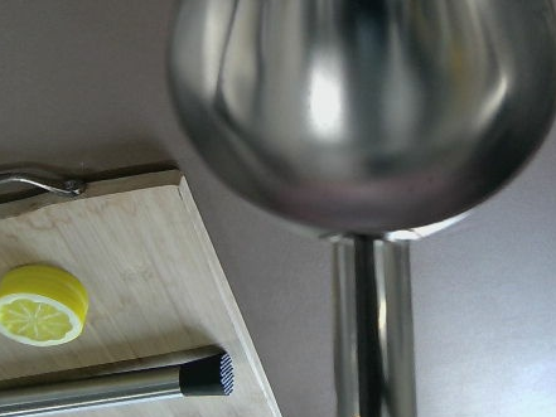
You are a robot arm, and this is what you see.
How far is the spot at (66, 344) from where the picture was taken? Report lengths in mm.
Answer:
around 460 mm
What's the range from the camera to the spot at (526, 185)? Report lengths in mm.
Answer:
around 377 mm
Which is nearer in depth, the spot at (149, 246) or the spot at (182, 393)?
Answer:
the spot at (149, 246)
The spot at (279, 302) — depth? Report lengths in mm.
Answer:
around 455 mm
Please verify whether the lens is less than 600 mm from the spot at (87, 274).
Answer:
yes
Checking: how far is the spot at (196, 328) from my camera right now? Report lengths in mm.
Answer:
around 449 mm
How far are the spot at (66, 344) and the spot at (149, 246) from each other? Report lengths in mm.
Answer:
around 129 mm
